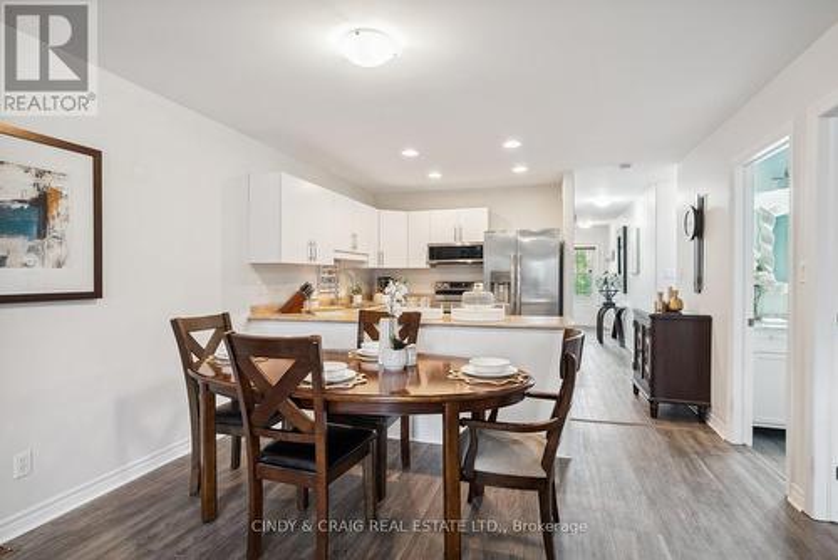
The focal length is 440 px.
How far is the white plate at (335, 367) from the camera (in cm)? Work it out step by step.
Endpoints: (323, 367), (348, 366)
True size ≈ 12.0 cm
Size in pixels = √((348 − 323)² + (367 − 366)²) = 25 px
Distance = focal length × true size / size in pixels = 440 × 12.0 / 25 = 211.2 cm
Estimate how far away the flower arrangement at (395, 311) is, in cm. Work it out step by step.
Endpoints: (395, 278), (395, 349)
True size ≈ 36.3 cm
Size in pixels = 349 − 278 = 71 px
Distance = focal length × true size / size in pixels = 440 × 36.3 / 71 = 225.0 cm
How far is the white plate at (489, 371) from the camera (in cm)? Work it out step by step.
Endpoints: (460, 370), (518, 370)
True size ≈ 27.8 cm
Size in pixels = 518 − 460 = 58 px
Distance = focal length × true size / size in pixels = 440 × 27.8 / 58 = 210.9 cm
